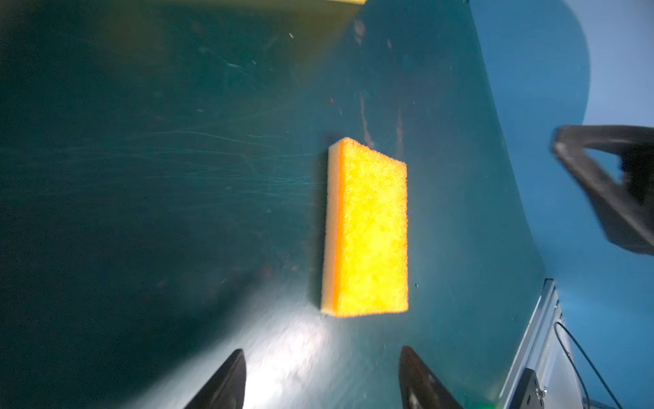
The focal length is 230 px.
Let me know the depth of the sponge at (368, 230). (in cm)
16.4 cm.
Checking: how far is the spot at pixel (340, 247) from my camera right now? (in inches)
6.0 in.
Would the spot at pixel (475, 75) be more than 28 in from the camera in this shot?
No.
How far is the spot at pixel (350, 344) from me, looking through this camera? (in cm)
17.1 cm.
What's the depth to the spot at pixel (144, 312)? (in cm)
10.7 cm.
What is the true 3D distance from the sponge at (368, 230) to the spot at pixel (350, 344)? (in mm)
80 mm.
